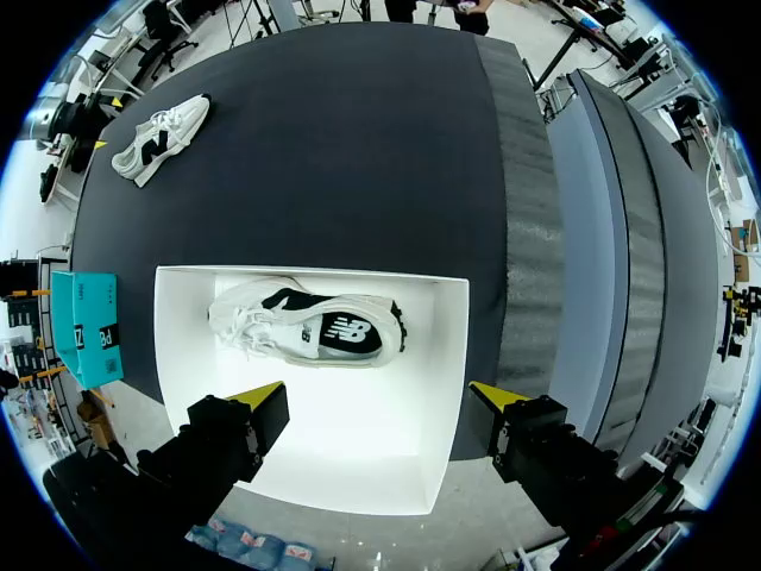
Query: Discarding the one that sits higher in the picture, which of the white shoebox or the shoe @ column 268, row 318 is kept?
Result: the white shoebox
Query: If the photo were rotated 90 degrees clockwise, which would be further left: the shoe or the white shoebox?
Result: the white shoebox
